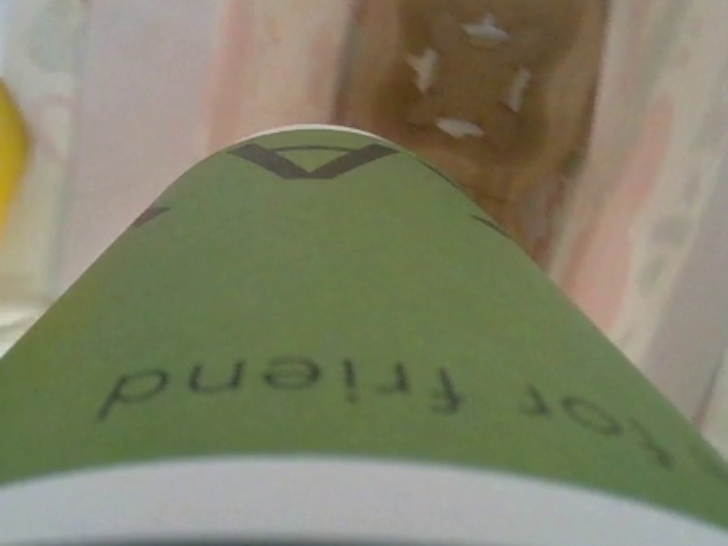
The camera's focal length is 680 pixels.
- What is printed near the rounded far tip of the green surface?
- A dark V-shaped mark
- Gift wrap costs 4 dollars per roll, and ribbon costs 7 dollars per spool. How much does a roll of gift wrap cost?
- 4 dollars
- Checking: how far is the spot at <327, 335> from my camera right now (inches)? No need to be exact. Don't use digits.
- three inches
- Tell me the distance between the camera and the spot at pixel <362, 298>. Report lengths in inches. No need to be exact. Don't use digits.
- three inches
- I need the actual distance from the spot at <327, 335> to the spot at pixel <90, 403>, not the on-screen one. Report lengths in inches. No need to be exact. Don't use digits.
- one inch
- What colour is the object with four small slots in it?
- Brown
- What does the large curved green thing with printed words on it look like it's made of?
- Paper or thin card
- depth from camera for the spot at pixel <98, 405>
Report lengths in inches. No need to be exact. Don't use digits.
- two inches
